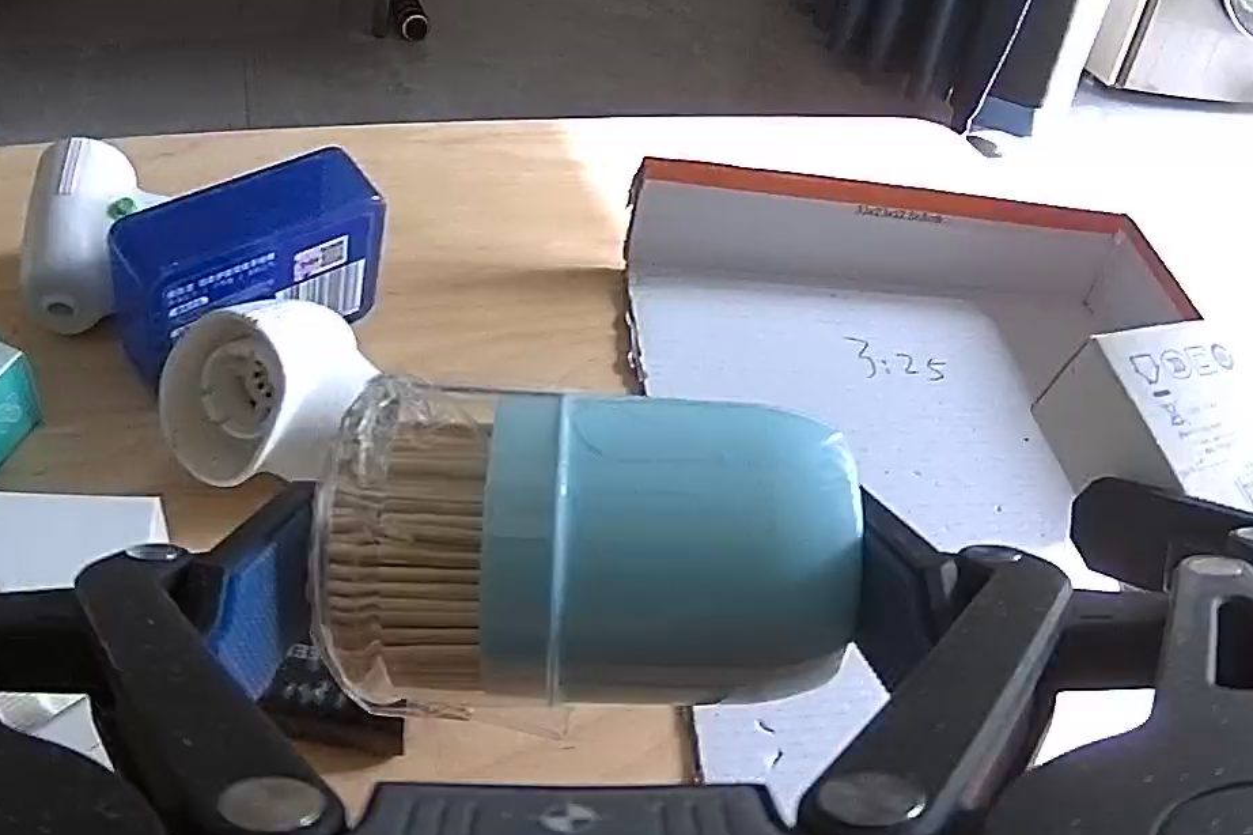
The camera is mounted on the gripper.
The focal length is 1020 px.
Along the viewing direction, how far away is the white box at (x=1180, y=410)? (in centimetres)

16.2 cm

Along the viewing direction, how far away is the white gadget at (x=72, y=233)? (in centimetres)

30.9 cm

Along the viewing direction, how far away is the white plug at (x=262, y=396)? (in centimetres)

27.7 cm

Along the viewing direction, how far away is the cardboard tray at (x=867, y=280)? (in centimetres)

41.7 cm

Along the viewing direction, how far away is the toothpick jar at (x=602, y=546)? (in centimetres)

11.1 cm

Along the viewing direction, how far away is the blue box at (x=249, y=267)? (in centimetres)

30.8 cm

